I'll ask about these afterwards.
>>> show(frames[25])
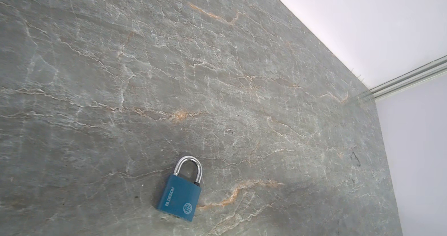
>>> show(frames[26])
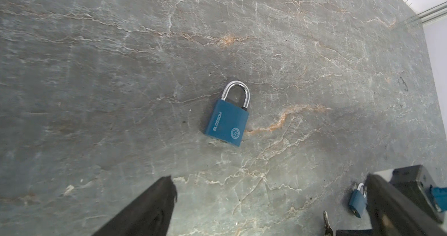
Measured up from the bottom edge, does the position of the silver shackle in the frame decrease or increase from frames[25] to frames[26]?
increase
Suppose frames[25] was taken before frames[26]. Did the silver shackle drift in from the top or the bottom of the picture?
the bottom
